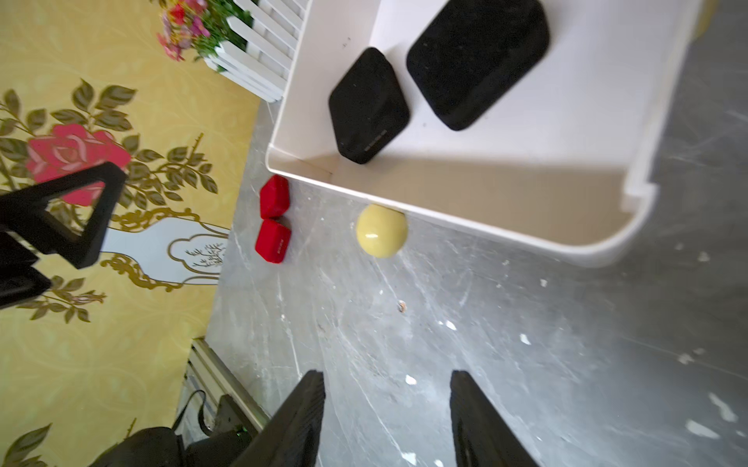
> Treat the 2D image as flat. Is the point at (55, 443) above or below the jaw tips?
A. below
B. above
A
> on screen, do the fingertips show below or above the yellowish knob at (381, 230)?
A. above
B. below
B
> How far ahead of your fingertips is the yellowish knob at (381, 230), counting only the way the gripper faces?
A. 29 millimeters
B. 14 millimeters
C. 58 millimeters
C
